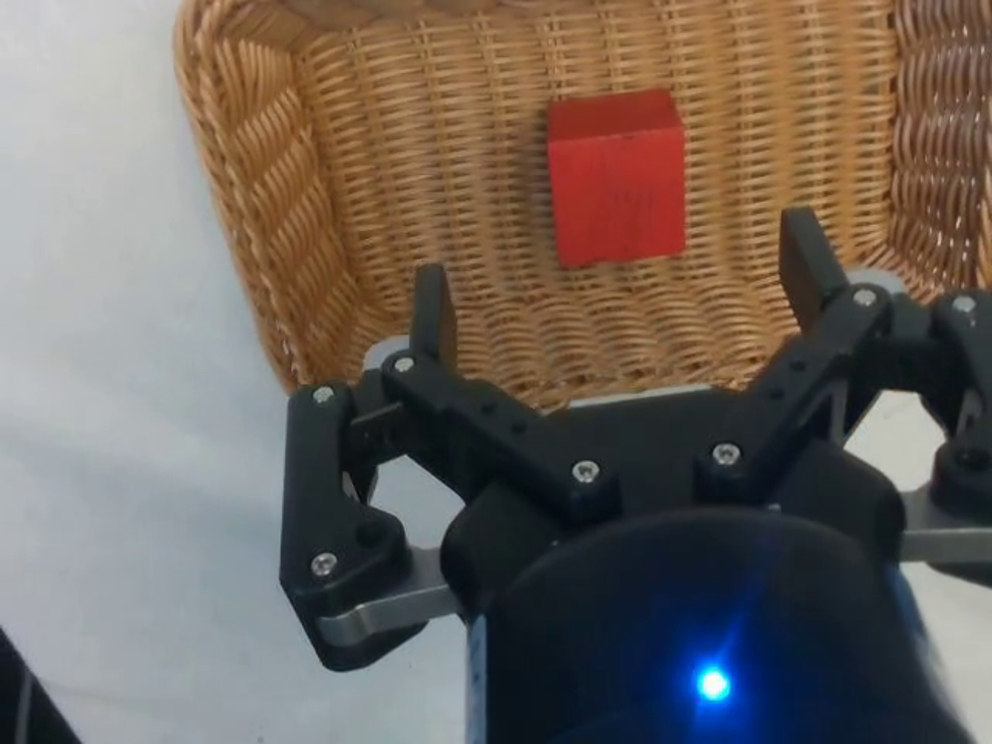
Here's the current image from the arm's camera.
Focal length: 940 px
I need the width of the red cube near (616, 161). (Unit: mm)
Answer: About 49 millimetres.
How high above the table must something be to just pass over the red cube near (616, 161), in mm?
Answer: About 61 millimetres.
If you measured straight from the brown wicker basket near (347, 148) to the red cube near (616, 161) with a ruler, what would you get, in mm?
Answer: About 119 millimetres.
